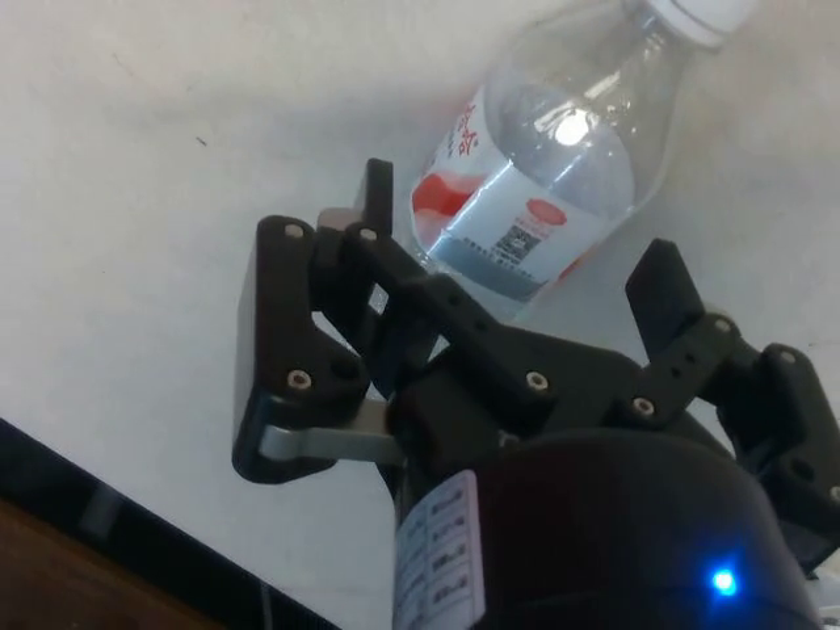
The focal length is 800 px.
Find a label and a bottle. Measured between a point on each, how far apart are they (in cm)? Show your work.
Label: at (488, 222), depth ≈ 26.0 cm
Bottle: at (555, 151), depth ≈ 24.1 cm
Gap across the image ≈ 2.6 cm
Depth gap = 26.0 - 24.1 = 1.9 cm
Distance = √(gap across the image² + depth gap²) = √(2.6² + 1.9²) = 3.2 cm
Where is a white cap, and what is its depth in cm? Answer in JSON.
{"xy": [706, 22], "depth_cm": 21.9}
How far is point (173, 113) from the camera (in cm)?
32.1
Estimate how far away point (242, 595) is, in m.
0.823
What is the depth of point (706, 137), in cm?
29.7
